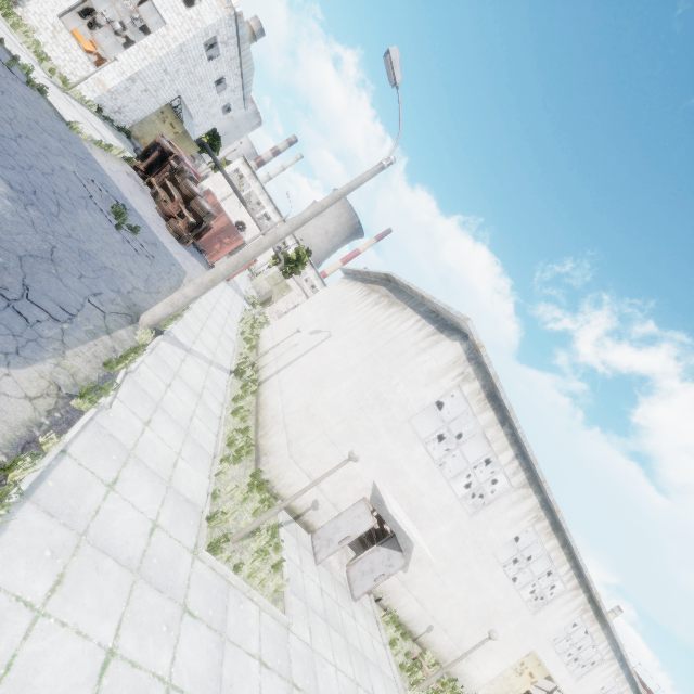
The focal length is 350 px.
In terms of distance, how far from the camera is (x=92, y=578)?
4.54 m

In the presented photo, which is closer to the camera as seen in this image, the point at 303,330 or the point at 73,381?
the point at 73,381

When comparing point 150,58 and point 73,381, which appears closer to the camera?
point 73,381

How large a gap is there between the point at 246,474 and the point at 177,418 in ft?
9.40

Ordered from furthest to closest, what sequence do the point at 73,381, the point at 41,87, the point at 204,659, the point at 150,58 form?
1. the point at 150,58
2. the point at 41,87
3. the point at 73,381
4. the point at 204,659

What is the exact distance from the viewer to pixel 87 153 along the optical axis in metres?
15.6

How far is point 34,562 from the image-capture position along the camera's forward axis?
4.05 metres

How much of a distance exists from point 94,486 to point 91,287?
5734 mm

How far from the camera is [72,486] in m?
5.07

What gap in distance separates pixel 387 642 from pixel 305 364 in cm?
1082

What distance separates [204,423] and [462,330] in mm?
8365

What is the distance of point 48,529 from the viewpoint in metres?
4.41

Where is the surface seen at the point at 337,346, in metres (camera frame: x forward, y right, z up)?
(15.62, -0.42, 0.02)

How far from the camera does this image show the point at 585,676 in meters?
19.7

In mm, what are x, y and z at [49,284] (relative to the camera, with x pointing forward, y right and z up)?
(7453, -6393, 1339)

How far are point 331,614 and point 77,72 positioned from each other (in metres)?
30.9

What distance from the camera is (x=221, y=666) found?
18.0 feet

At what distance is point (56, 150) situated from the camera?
12570 millimetres

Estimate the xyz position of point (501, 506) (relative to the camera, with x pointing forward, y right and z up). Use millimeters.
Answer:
(13672, 6088, -6302)

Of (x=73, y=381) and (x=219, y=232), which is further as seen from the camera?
(x=219, y=232)

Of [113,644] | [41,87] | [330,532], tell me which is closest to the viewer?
[113,644]

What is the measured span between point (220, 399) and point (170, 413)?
135 inches

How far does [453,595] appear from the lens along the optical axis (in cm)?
1465
